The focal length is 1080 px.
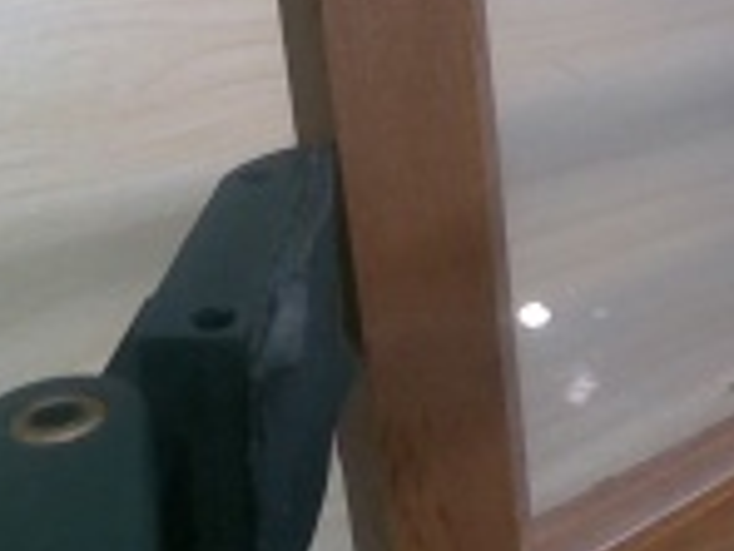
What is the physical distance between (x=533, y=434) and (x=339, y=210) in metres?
0.041

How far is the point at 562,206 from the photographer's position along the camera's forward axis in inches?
4.82

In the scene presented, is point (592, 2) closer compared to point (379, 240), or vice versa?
point (379, 240)

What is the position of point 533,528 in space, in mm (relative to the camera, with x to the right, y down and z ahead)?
(18, 27, 119)

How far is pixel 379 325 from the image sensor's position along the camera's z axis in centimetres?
9.5

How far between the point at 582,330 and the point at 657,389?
19mm

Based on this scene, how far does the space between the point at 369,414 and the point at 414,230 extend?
0.017 m

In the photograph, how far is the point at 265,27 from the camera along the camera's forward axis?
0.821 ft

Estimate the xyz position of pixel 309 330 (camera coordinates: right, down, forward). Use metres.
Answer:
(-0.004, 0.004, 0.084)

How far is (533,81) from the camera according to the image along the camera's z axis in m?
0.115

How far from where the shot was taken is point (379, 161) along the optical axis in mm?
94

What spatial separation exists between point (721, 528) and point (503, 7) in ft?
0.243

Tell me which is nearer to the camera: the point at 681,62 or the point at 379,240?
the point at 379,240

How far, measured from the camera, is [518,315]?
118 mm

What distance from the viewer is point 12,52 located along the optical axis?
21.8cm

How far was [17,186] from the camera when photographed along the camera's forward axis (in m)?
0.203

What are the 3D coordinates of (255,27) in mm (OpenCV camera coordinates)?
(-26, -58, 249)

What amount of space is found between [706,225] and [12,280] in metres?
0.119

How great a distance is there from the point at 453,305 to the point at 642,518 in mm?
48

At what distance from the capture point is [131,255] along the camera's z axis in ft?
0.673
